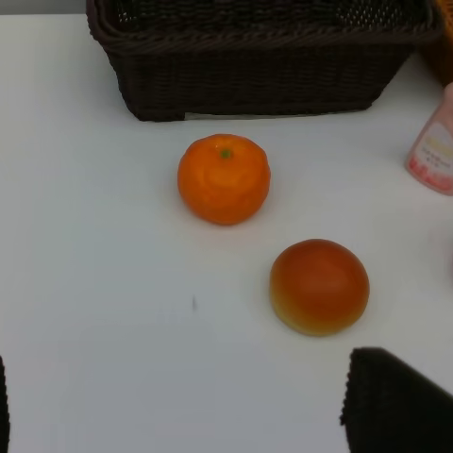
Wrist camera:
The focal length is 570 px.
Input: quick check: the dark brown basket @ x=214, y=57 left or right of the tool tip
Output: Easy: right.
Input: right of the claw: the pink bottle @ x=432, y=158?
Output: yep
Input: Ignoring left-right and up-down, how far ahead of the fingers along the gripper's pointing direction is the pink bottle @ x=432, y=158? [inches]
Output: 12.7 in along the approach axis.
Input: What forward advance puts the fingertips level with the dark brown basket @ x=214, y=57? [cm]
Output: About 35.5 cm.
